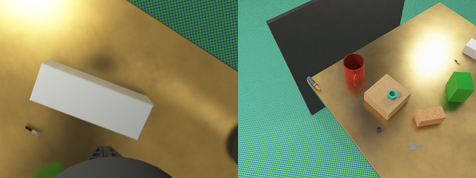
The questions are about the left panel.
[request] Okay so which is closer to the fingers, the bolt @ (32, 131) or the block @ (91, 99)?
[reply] the block
